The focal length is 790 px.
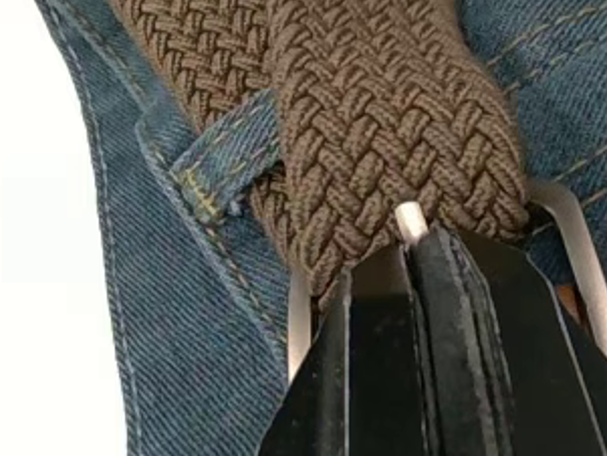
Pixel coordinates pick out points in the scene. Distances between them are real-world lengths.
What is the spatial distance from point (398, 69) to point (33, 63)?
16.2cm

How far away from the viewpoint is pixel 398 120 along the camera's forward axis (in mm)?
100

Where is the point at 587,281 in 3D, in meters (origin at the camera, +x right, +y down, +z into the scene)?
(0.034, 0.006, 0.092)

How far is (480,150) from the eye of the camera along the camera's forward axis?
0.096m

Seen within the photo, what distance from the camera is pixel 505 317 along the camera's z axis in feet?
0.228

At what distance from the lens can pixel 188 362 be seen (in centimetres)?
13.8

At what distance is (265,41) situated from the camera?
135mm

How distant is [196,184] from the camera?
13.6 centimetres

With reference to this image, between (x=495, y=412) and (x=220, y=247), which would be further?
(x=220, y=247)

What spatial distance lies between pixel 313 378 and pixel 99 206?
0.378 ft

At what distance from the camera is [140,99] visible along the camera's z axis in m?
0.171

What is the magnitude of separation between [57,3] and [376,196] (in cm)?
14.1

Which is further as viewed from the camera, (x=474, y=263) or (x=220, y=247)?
(x=220, y=247)

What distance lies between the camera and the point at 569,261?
9.5 cm

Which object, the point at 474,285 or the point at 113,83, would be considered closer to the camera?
the point at 474,285

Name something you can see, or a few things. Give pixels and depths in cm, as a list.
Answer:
- silver buckle (583,287): 9.2 cm
- braided belt (370,5): 11.2 cm

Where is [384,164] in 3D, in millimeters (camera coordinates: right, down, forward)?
(10, -8, 98)

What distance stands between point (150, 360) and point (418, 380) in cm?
8.8
